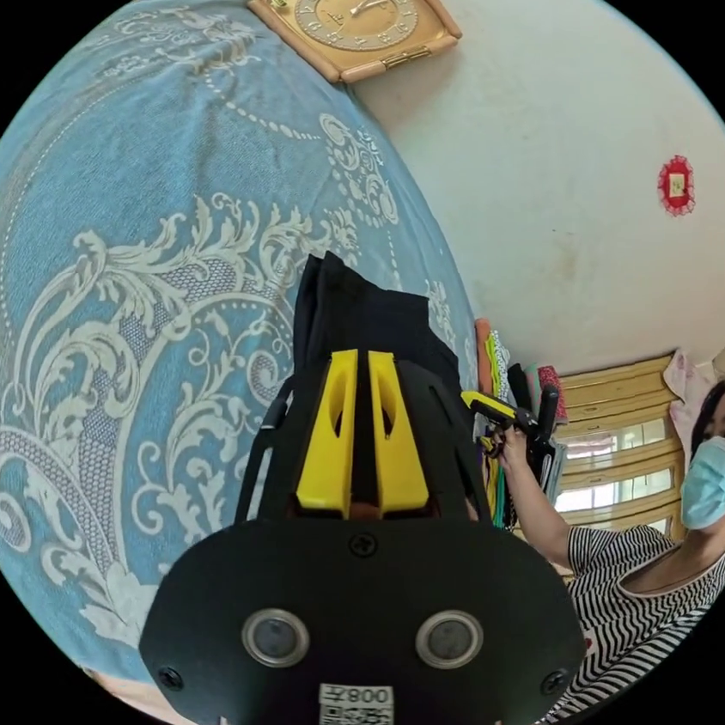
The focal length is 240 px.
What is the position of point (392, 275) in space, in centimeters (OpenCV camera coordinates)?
(5.1, -14.5, 38.6)

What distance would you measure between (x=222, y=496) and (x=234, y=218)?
0.199m

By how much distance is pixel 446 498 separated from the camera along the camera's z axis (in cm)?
6.1

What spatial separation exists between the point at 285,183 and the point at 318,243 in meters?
0.076

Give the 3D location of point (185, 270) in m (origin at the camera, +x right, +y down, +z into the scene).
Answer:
(-0.113, -0.059, 0.122)

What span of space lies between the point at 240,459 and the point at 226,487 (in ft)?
0.068

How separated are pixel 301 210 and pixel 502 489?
3.122 ft

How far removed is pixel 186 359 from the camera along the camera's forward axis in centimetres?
12.0

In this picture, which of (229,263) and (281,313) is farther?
(281,313)

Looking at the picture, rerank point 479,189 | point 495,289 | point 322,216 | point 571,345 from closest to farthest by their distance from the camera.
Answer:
1. point 322,216
2. point 479,189
3. point 495,289
4. point 571,345

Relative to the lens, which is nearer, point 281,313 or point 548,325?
point 281,313

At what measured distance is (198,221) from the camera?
5.05 inches

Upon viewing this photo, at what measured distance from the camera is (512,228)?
0.713m

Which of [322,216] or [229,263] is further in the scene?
[322,216]

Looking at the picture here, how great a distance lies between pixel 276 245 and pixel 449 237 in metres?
0.828

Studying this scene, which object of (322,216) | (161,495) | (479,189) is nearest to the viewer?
(161,495)

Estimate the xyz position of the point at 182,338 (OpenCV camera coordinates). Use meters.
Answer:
(-0.107, -0.014, 0.119)

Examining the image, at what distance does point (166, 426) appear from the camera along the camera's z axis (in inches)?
4.09

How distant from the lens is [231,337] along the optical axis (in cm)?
14.8

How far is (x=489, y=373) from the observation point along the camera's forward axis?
3.170 feet

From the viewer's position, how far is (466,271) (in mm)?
938

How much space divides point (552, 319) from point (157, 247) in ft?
4.993

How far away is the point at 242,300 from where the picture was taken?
15.8 centimetres
